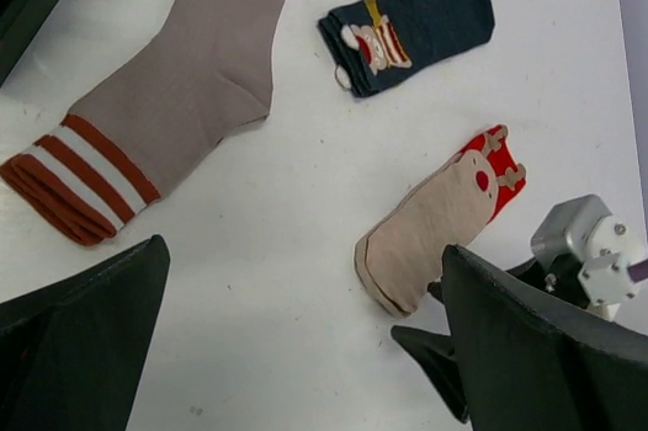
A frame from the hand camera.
1. Would the right arm have the shorter reach to the red-and-white striped cuff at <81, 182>, if arms stood at the photo's left and right edges?
no
2. Is the beige knit sock at <128, 142> farther from the right or left edge of the photo?
right
3. Would a gripper nudging the beige knit sock at <128, 142> straight to the image's closest side edge push it right or left?
left
